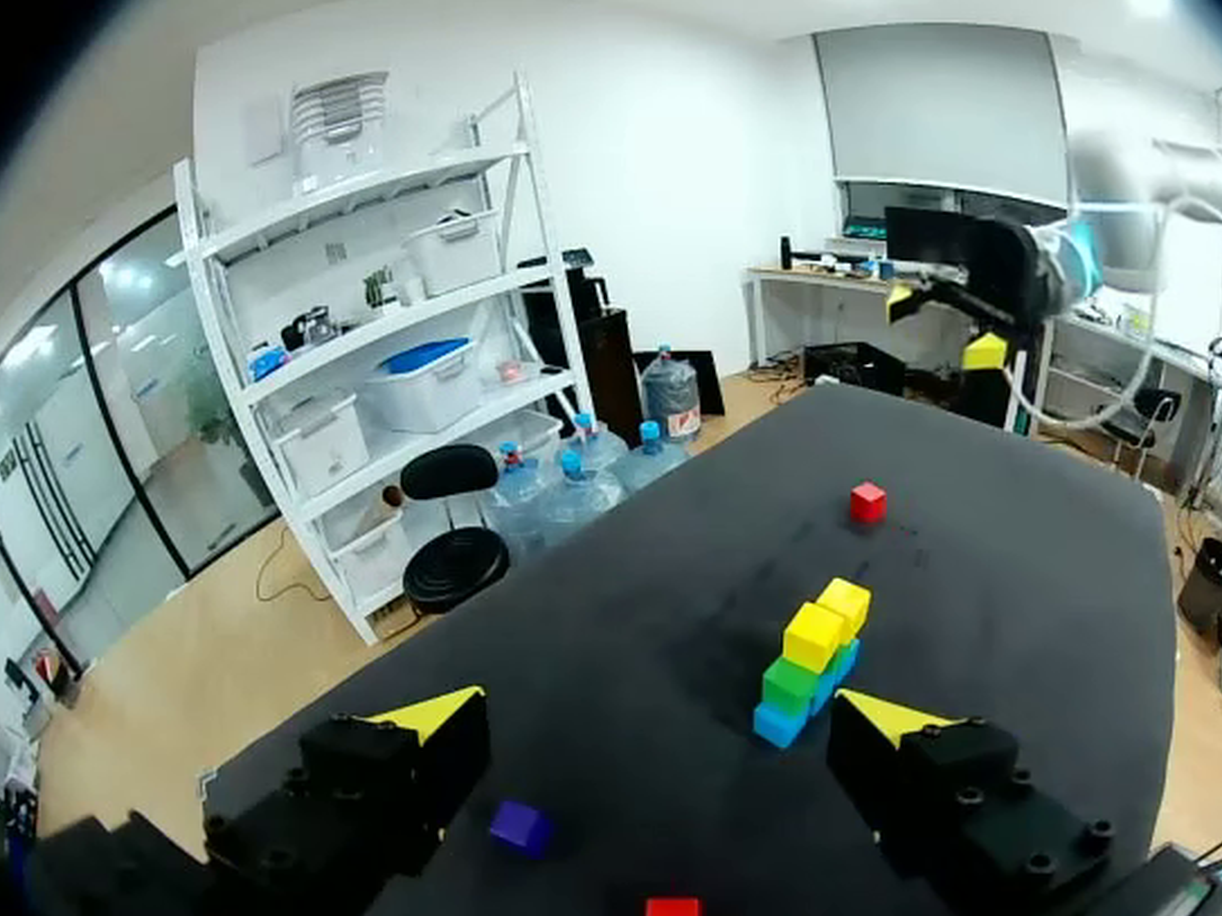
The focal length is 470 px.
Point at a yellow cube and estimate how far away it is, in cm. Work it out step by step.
Position in the image: (811, 638)
Opposite edges: (798, 665), (825, 610)
Apparent span = √((825 - 798)² + (665 - 610)²) = 61 px
Actual span ≈ 4.0 cm
Depth = focal length · actual span / apparent span = 470 · 4.0 / 61 = 30.8 cm
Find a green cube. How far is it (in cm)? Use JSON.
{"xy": [793, 683], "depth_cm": 29.1}
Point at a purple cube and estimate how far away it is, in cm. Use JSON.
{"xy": [523, 827], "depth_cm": 25.5}
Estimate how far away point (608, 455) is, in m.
1.53
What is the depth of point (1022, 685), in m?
0.30
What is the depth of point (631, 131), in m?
1.74
